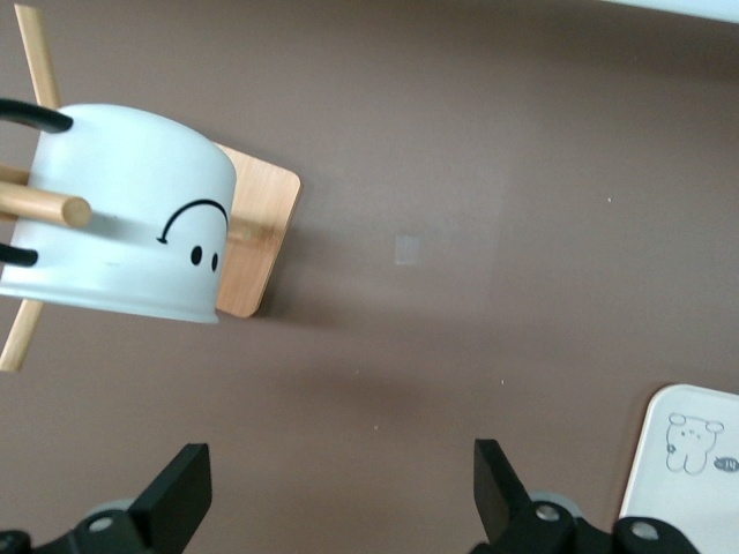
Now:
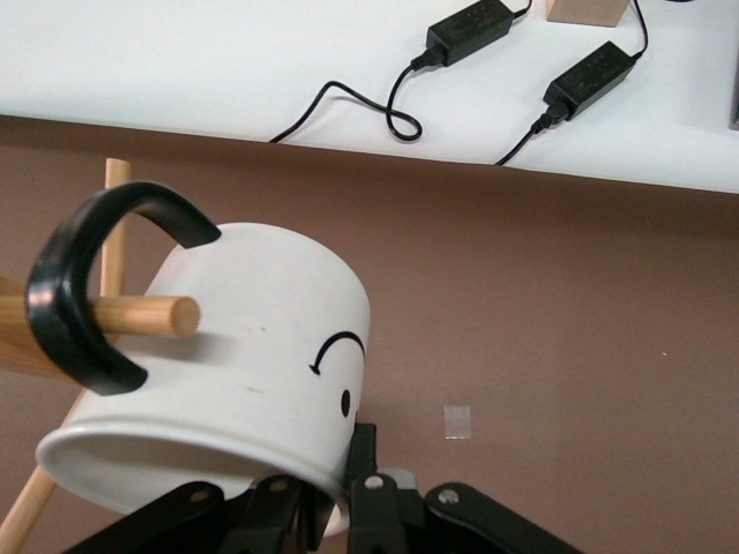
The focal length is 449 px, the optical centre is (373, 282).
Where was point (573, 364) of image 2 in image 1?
[520, 204]
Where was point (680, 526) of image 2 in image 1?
[577, 340]
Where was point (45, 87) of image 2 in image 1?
out of view
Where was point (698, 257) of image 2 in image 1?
[675, 101]
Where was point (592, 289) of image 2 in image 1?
[556, 131]
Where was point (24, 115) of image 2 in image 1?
out of view
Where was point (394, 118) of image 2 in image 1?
out of view
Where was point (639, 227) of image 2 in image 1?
[623, 64]
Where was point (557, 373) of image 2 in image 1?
[503, 212]
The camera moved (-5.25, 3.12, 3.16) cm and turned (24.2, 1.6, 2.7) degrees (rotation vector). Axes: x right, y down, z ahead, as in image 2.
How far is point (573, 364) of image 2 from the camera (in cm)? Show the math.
Same point in image 1: (520, 204)
Lens distortion: small
Without the rotation = (520, 204) rotated by (-24.2, -1.6, -2.7) degrees = (509, 390)
Shift in x = 509 - 573 = -64 px
Pixels from centre = 509 - 373 = 136 px
Depth = (focal length * move right - pixels from centre * move ahead) / shift = (449 * (-5.25) - 136 * 3.16) / (-64) = (-2357.25 - 429.76) / (-64) = -2787.01 / (-64) = 43.5 cm
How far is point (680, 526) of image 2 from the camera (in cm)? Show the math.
Same point in image 1: (577, 340)
Lens distortion: small
Without the rotation = (577, 340) rotated by (-24.2, -1.6, -2.7) degrees = (600, 543)
Shift in x = 600 - 680 = -80 px
Pixels from centre = 600 - 373 = 227 px
Depth = (focal length * move right - pixels from centre * move ahead) / shift = (449 * (-5.25) - 227 * 3.16) / (-80) = (-2357.25 - 717.32) / (-80) = -3074.57 / (-80) = 38.4 cm
